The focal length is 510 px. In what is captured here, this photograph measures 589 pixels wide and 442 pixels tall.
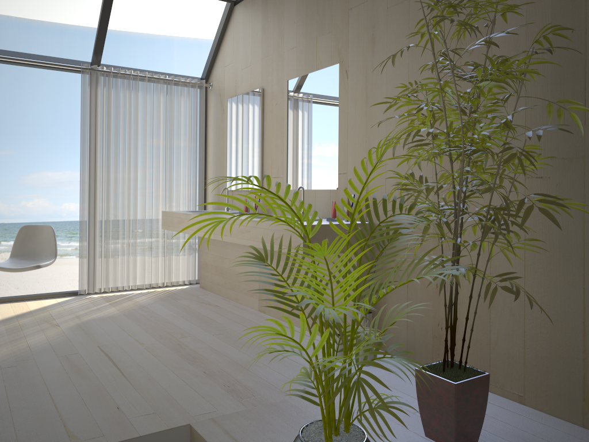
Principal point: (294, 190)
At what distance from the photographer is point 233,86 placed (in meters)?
4.82

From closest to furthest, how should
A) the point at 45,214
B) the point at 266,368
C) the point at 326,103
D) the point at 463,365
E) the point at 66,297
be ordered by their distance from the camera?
the point at 463,365, the point at 266,368, the point at 326,103, the point at 66,297, the point at 45,214

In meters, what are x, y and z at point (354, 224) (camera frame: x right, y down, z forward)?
(0.19, 0.11, 1.59)

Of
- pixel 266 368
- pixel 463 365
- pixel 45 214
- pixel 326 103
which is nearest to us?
pixel 463 365

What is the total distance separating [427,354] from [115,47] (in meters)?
13.9

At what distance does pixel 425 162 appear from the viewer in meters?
2.82

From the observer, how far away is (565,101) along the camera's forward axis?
1787 mm

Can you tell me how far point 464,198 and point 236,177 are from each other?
1.05 metres

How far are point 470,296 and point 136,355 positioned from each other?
1.97 m

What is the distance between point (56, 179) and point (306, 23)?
1200cm

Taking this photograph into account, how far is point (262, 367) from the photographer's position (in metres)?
2.78

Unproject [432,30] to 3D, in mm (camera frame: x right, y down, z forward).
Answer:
(756, -875, 2793)

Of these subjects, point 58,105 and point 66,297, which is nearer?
point 66,297

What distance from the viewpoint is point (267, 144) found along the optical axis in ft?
14.0

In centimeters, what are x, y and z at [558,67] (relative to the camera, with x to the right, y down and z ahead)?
(114, -53, 220)

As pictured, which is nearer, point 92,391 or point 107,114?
point 92,391

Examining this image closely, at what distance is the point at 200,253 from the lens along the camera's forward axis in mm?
5102

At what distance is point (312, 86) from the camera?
375 centimetres

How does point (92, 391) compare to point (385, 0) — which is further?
point (385, 0)

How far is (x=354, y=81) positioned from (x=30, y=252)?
2.95 meters

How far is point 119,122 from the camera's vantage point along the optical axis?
15.5 ft

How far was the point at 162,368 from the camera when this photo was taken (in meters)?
2.76

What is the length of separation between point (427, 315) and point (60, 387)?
1.92m
